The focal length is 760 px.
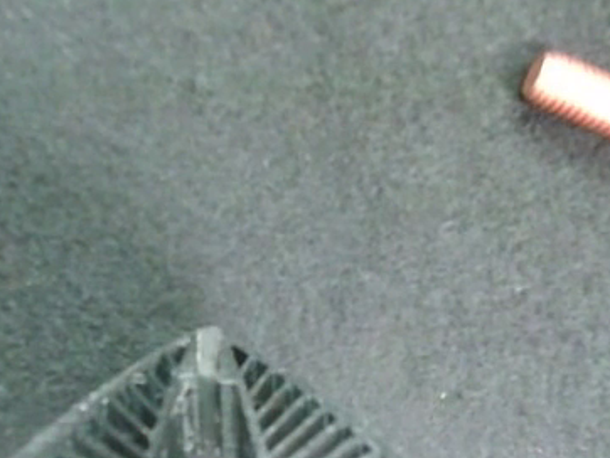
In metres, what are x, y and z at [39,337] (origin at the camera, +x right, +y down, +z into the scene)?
(-0.057, 0.023, 0.163)

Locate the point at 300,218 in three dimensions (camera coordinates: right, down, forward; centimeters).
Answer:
(-0.1, -0.2, 17.2)

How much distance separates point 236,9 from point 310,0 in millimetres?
17

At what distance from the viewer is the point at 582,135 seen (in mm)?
182

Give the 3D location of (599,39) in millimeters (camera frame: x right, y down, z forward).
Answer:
(69, -45, 182)

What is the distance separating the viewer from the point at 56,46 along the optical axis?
0.546 ft

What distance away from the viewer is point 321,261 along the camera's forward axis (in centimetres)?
17.2

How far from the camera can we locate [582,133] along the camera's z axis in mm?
182

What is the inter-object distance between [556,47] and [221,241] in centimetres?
9.1

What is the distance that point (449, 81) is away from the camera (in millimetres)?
178

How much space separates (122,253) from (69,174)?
0.021 meters

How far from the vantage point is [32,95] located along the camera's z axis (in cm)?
16.6

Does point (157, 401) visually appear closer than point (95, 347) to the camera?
Yes

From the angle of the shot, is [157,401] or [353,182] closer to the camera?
[157,401]

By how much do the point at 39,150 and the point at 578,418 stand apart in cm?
13.7

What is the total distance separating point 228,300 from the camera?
0.168 meters

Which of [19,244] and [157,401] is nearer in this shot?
[157,401]

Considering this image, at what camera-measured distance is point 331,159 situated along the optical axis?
17.4cm

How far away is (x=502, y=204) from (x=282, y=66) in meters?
0.060

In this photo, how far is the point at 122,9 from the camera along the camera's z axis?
0.168 metres
